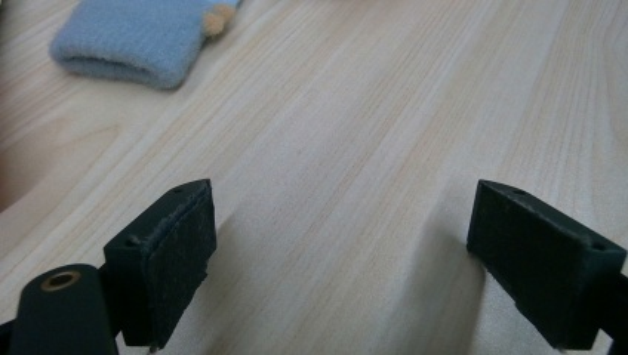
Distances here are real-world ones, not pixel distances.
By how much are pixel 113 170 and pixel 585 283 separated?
0.456 feet

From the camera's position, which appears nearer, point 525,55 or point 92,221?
point 92,221

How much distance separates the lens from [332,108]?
0.429 ft

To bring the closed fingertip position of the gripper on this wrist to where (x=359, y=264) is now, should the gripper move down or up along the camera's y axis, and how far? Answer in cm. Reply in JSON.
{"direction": "down", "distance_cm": 2.0}

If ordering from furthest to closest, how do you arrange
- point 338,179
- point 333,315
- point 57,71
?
point 57,71 > point 338,179 > point 333,315

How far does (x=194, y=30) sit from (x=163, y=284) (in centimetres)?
10.9

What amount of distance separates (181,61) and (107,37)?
0.028 metres

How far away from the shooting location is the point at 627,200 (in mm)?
113

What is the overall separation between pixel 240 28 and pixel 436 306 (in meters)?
0.143

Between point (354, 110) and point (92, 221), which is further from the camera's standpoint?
point (354, 110)

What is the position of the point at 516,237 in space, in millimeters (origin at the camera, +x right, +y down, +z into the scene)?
(48, 14, 76)

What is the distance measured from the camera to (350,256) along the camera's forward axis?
0.103 m

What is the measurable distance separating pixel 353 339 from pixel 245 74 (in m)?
0.110

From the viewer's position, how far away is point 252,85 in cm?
13.6

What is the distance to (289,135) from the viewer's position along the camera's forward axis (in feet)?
0.408

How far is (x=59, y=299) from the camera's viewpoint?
0.053 metres

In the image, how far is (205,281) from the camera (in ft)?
0.325

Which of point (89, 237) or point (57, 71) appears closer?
point (89, 237)

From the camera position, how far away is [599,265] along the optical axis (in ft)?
0.198

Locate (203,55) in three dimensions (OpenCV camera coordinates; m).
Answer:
(-0.050, -0.055, 0.144)

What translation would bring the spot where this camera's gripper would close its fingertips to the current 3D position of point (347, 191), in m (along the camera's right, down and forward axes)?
(0.002, -0.003, 0.000)

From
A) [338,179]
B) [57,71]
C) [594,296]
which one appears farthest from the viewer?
[57,71]

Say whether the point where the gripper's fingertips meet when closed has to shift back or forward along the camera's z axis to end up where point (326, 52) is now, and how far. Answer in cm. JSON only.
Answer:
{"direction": "forward", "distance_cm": 3.2}

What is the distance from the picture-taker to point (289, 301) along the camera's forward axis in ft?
0.318

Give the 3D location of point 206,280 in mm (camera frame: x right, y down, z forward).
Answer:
(-33, 32, 99)

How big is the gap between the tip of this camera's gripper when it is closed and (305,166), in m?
0.018

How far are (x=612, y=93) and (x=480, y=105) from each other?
5.8cm
